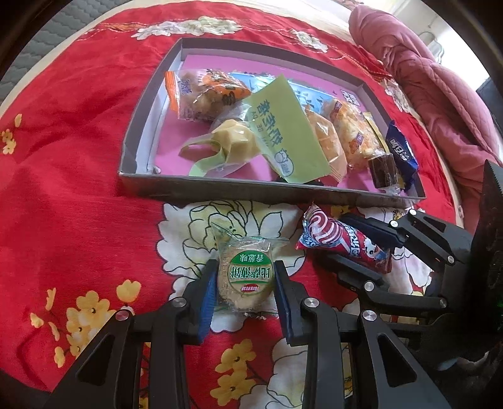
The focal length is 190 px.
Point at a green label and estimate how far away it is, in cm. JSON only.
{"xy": [250, 271], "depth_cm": 10.1}
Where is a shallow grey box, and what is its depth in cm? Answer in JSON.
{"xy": [145, 118], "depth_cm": 12.3}
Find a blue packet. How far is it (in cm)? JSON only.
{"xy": [407, 165], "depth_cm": 14.6}
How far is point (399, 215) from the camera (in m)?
0.173
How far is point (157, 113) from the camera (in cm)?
13.8
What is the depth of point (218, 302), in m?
0.109
